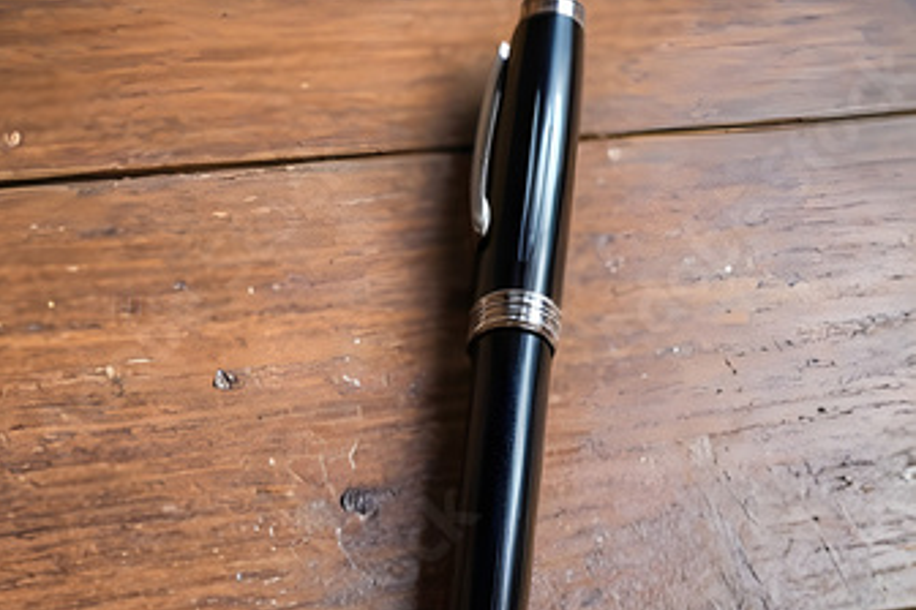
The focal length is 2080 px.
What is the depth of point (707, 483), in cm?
29.5
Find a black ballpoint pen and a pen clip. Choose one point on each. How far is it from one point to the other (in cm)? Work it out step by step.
Black ballpoint pen: at (505, 407), depth ≈ 28.5 cm
Pen clip: at (486, 142), depth ≈ 30.0 cm
Difference across the image ≈ 3.9 cm
Depth difference = 30.0 − 28.5 = 1.5 cm
Straight-line distance = √(difference across the image² + depth difference²) = √(3.9² + 1.5²) = 4.2 cm
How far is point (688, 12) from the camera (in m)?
0.318
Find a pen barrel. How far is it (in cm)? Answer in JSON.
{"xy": [492, 551], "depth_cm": 28.0}
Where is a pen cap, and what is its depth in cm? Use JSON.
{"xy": [535, 148], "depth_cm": 29.6}
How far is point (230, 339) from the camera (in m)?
0.298
